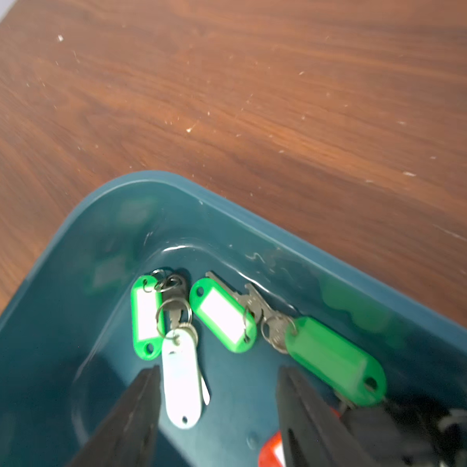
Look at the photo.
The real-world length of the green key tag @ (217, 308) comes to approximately 4.8 centimeters.
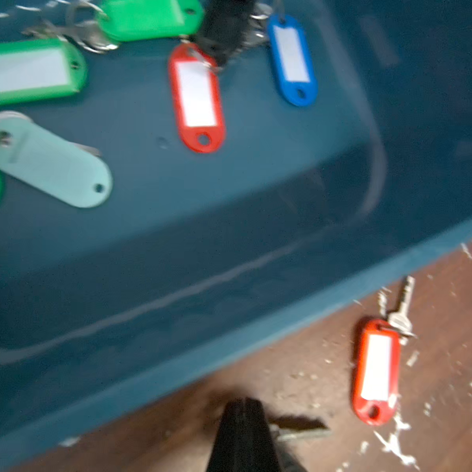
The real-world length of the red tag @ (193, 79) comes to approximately 5.1 centimeters.
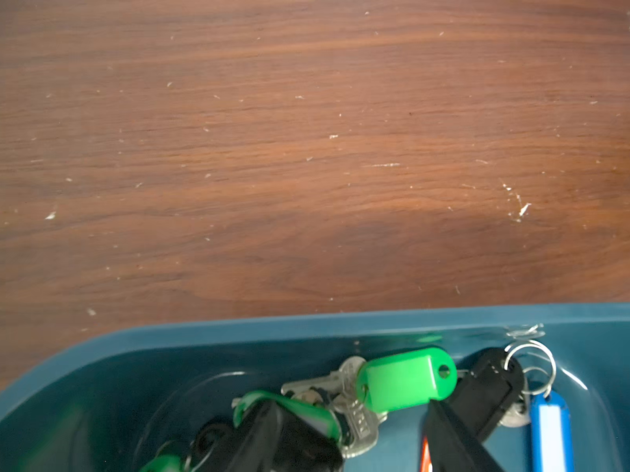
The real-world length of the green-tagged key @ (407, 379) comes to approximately 4.9 centimeters.
